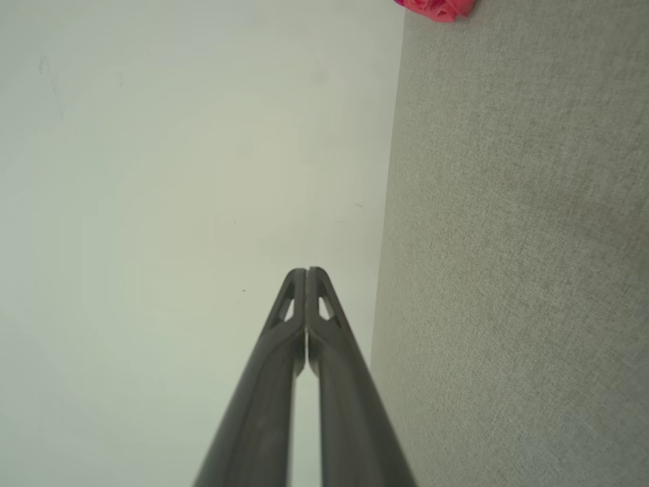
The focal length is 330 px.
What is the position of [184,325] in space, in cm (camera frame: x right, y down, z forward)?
(-26.8, 15.7, 62.2)

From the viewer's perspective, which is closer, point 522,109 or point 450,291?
point 522,109

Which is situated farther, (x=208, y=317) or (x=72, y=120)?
(x=208, y=317)

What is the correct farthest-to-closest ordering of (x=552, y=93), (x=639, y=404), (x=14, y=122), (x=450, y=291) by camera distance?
(x=14, y=122), (x=450, y=291), (x=552, y=93), (x=639, y=404)

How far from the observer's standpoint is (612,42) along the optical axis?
13.3 centimetres

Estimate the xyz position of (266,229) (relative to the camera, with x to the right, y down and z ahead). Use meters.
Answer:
(-0.102, -0.024, 0.585)

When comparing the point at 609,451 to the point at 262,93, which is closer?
the point at 609,451

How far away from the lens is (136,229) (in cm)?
55.9

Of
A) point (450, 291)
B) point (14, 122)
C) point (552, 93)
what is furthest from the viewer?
point (14, 122)

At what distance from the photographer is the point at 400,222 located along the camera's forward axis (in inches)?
14.32

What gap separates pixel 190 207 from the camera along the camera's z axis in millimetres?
558

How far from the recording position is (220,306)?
2.033 ft

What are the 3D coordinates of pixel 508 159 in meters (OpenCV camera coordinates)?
(0.103, -0.047, 0.191)

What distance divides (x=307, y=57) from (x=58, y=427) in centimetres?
86.1

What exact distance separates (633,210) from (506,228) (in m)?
0.068

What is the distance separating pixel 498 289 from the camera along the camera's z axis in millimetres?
198

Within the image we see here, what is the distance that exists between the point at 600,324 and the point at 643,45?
0.107 m

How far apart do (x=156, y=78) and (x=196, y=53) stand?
69 millimetres

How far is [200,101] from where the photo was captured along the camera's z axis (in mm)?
514

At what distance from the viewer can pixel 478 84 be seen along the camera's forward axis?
21.9cm

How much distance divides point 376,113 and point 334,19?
145 millimetres

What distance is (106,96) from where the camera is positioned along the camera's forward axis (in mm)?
498

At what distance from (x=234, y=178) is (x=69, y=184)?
0.262 meters
